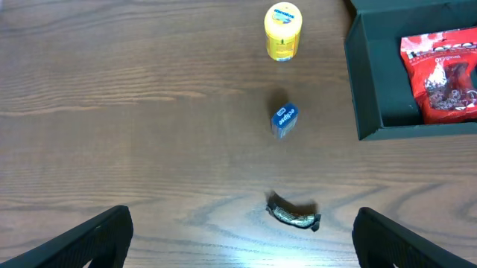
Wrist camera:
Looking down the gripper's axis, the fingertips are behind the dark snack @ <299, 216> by 19.4cm.
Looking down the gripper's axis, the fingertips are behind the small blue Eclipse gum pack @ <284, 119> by 24.2cm.
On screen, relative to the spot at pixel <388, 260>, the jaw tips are higher.
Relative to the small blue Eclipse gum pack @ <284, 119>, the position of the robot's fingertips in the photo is lower.
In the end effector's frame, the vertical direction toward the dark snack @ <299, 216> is down.
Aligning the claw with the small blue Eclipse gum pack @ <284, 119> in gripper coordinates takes 6.2cm right and 5.8cm down.
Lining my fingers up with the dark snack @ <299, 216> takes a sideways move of 8.7cm right.
